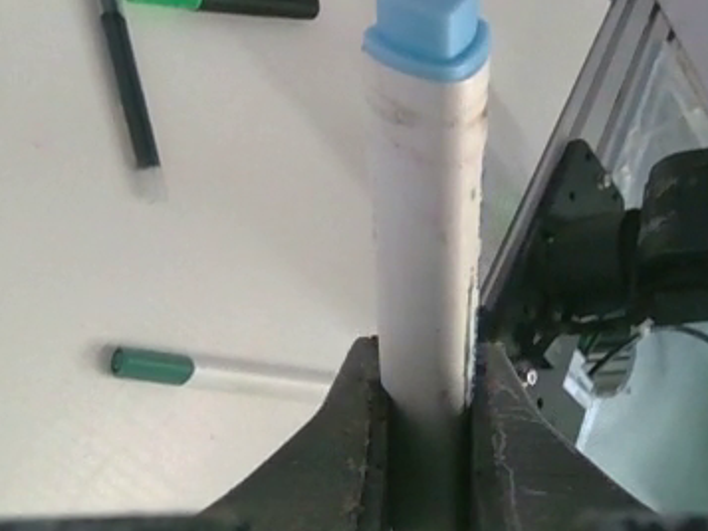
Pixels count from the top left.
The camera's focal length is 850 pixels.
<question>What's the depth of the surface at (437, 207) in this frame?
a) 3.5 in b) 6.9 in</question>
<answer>a)</answer>
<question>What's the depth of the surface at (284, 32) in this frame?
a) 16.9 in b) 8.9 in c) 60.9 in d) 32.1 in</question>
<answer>a)</answer>
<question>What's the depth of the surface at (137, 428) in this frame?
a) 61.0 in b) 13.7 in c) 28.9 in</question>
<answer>b)</answer>
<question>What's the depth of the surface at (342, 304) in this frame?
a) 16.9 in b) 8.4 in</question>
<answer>a)</answer>
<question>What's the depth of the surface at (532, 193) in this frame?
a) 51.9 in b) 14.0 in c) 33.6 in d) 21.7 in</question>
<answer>d)</answer>
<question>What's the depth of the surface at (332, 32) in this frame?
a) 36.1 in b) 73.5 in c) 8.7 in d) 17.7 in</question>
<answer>d)</answer>
